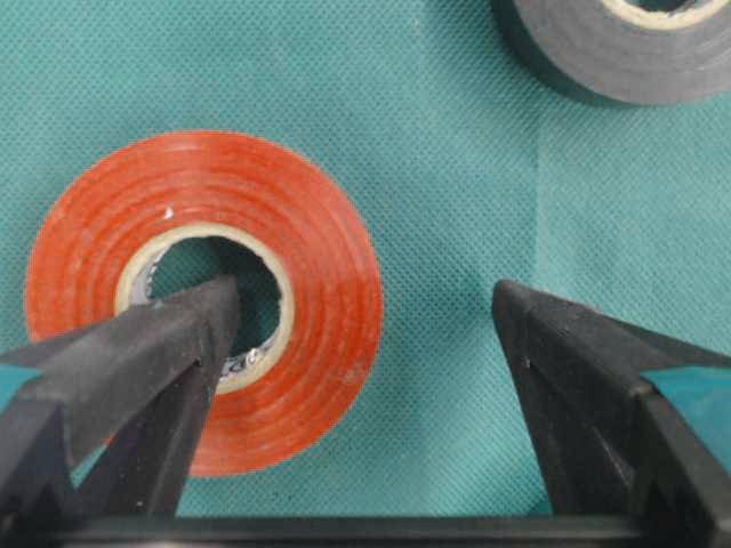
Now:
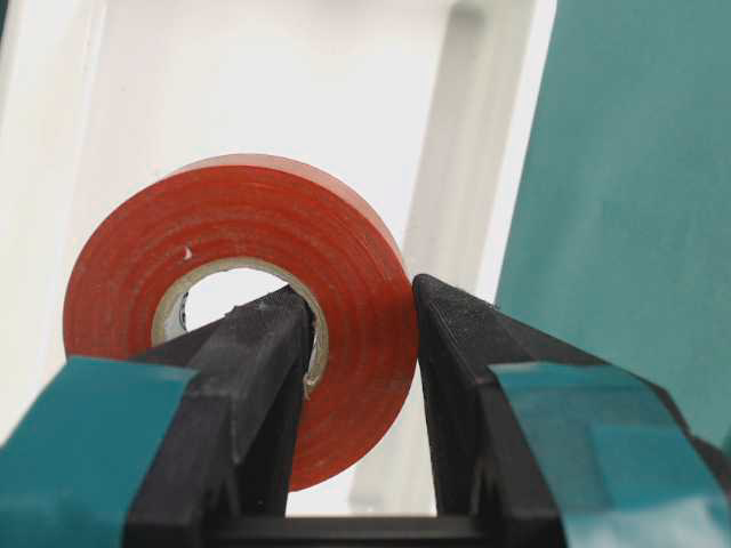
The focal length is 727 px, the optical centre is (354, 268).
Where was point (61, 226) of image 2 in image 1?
out of view
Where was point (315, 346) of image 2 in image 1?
moved
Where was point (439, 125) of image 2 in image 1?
out of view
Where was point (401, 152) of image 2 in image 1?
out of view
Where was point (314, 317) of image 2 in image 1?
moved
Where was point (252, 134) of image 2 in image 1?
out of view
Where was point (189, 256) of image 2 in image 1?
moved
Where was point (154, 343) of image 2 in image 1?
moved
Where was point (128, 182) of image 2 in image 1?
out of view
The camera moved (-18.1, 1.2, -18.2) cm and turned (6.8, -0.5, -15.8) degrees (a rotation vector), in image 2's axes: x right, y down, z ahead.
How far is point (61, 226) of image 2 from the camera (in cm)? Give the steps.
Same point in image 1: out of view, so can't triangulate
Depth ≈ 34.1 cm
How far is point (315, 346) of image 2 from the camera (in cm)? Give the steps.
Same point in image 1: it moved, so can't triangulate
Depth ≈ 14.9 cm
